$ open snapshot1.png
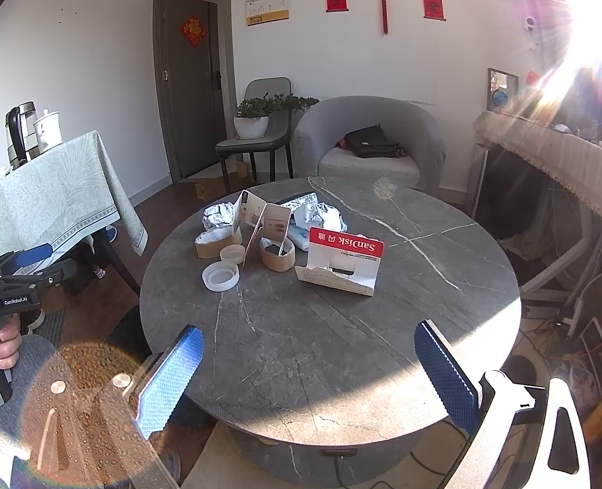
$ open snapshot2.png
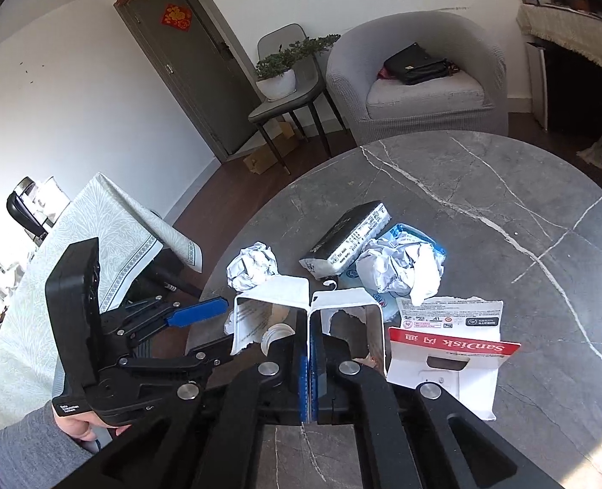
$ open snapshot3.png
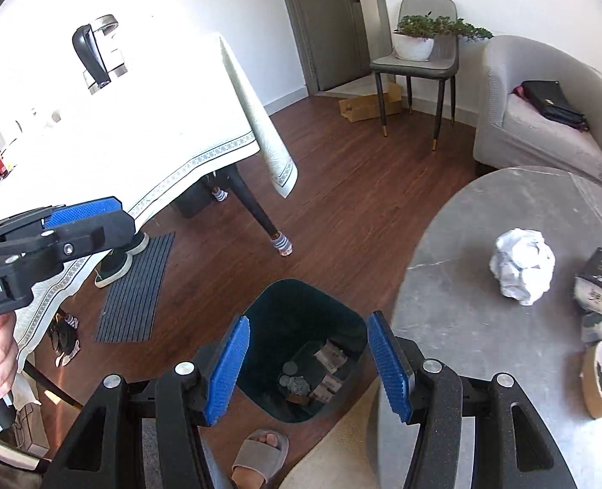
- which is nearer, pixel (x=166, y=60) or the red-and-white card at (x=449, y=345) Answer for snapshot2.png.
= red-and-white card at (x=449, y=345)
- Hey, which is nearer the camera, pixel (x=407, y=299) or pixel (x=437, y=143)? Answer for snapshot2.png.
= pixel (x=407, y=299)
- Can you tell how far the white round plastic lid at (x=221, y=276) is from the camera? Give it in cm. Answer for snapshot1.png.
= 27.6
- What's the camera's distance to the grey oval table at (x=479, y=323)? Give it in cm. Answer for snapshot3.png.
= 14.0
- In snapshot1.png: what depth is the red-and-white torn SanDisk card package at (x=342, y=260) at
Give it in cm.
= 26.4
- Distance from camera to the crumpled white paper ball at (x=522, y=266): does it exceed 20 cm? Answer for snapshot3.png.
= no
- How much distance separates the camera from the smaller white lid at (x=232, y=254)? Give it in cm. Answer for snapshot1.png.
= 30.8
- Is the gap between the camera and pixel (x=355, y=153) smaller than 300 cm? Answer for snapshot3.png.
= yes
